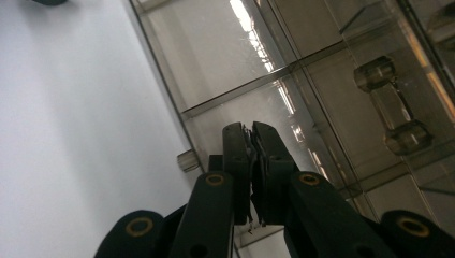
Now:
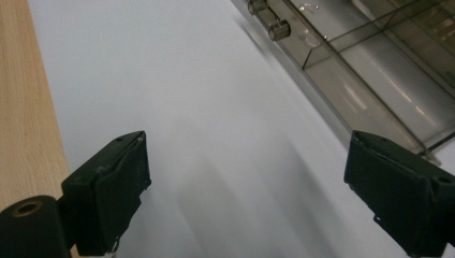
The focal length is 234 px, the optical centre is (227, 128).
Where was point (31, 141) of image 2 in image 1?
out of view
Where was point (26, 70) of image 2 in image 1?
out of view
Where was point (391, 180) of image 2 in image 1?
on the gripper
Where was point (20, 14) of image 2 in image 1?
out of view
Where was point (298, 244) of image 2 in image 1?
out of view
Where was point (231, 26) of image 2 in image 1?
[166, 159]
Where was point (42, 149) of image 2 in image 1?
out of view
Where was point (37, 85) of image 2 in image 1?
out of view
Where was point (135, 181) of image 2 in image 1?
on the gripper
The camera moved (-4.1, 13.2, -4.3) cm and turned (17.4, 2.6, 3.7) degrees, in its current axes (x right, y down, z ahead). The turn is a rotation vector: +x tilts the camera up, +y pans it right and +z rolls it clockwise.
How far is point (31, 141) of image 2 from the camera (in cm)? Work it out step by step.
In image 1: out of view, so can't triangulate
Depth ≈ 14.8 cm
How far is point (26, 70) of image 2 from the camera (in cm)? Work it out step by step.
In image 1: out of view, so can't triangulate
Depth ≈ 16.9 cm
